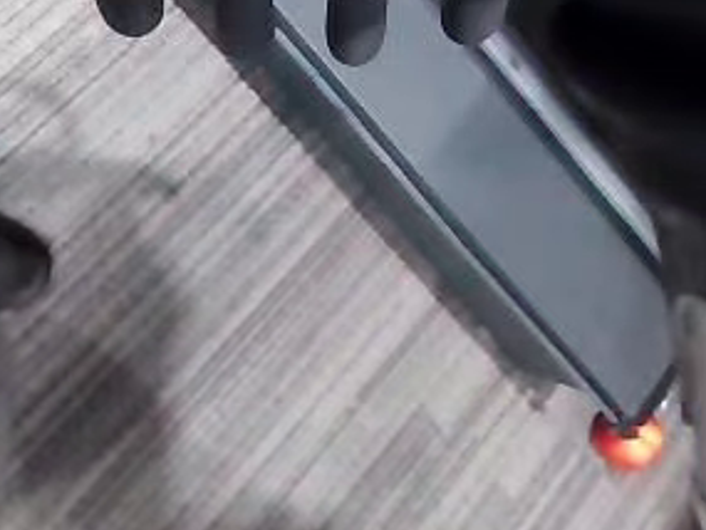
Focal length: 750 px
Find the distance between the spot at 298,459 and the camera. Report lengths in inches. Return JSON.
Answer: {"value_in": 22.5}
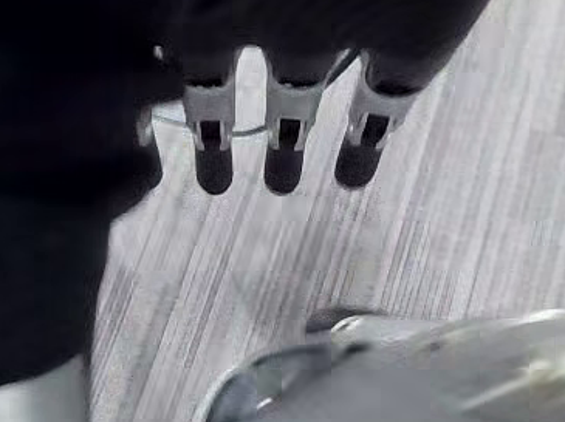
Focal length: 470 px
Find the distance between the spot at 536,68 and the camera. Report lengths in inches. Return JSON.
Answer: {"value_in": 24.3}
